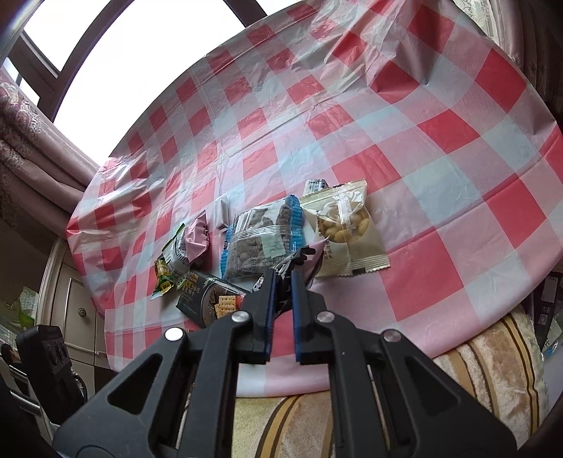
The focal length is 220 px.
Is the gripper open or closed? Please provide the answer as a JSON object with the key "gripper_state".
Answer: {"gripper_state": "closed"}
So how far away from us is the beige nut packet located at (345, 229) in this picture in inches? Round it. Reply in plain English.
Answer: It's roughly 6 inches from the lens.
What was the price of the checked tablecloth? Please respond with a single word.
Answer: Unknown
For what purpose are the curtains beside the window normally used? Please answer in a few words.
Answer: Blocking light and providing privacy
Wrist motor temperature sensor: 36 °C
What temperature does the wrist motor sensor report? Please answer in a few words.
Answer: 36 °C
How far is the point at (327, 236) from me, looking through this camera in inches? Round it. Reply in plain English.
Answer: The depth is 7 inches.
